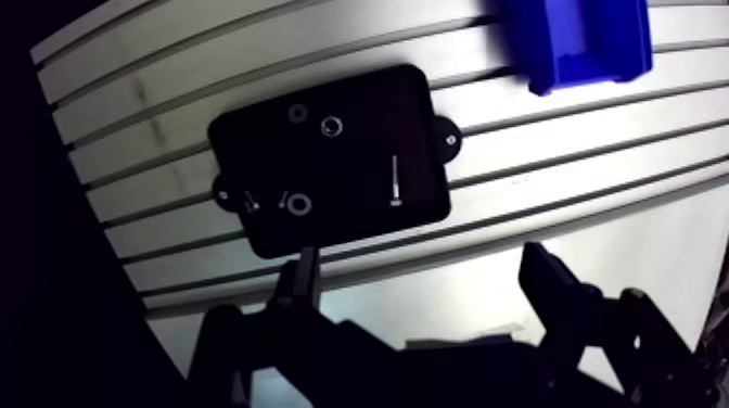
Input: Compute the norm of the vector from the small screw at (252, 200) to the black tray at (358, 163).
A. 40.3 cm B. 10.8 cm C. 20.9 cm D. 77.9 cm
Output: B.
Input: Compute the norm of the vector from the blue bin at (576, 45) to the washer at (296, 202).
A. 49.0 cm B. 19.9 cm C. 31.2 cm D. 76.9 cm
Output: C.
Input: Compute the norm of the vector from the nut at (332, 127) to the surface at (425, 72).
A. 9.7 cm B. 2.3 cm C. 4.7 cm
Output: A.
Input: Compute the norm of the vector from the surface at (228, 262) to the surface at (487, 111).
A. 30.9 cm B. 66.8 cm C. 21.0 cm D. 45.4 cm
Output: A.
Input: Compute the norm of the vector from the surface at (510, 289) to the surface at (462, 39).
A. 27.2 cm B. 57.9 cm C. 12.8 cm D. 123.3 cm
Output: A.
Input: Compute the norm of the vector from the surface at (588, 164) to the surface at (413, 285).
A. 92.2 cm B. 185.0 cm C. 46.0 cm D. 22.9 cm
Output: D.
